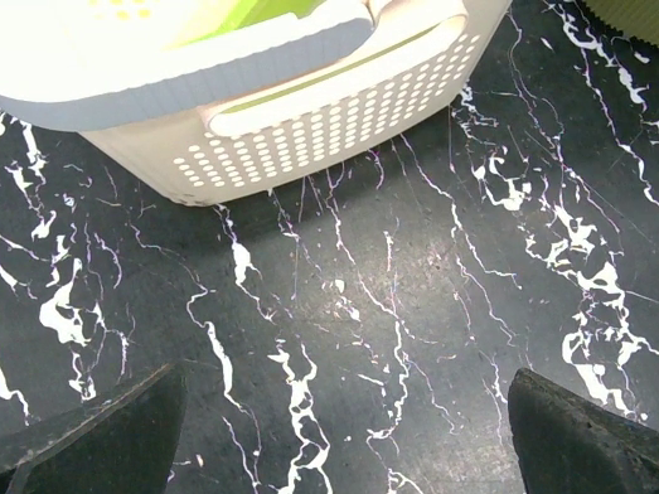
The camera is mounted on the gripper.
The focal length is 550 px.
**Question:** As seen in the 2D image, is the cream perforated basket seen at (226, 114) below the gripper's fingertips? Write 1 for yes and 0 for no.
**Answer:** 0

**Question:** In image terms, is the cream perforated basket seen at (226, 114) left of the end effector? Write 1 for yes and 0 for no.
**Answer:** 1

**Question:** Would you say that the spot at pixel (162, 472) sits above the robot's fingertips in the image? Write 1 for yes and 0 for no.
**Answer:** 0

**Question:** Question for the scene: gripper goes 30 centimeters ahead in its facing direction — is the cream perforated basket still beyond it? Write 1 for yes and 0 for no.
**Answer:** 0

